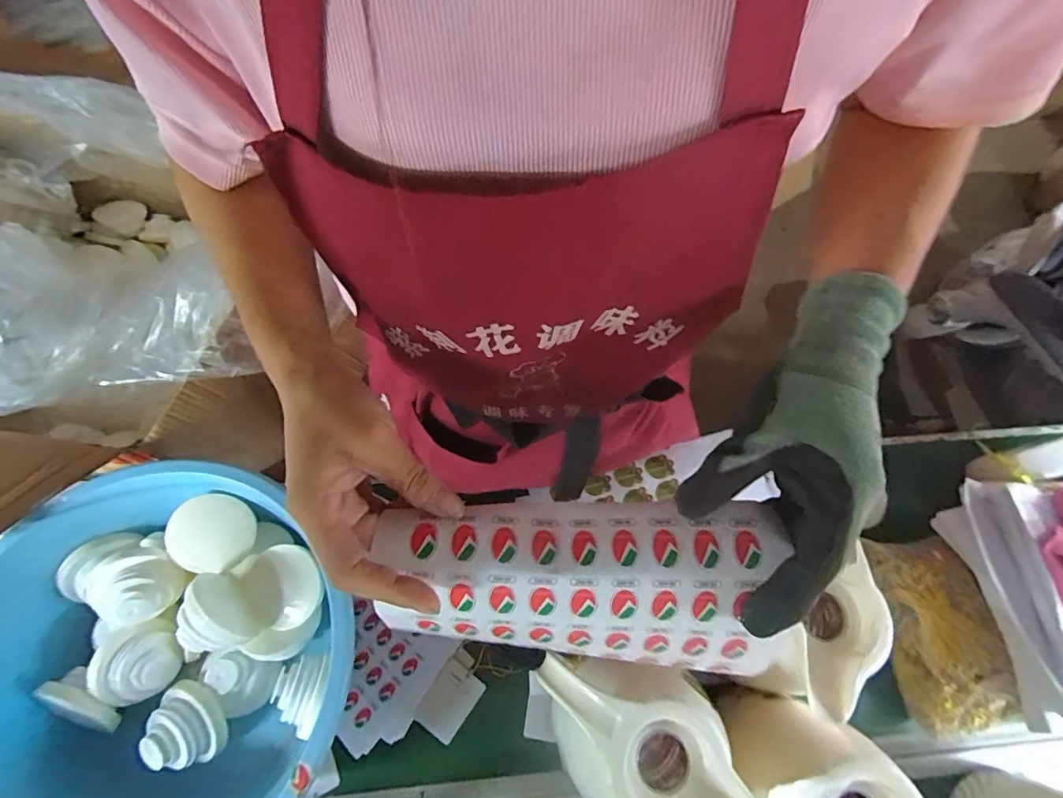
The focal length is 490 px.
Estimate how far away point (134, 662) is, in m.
0.483
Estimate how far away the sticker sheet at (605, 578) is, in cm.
28.5
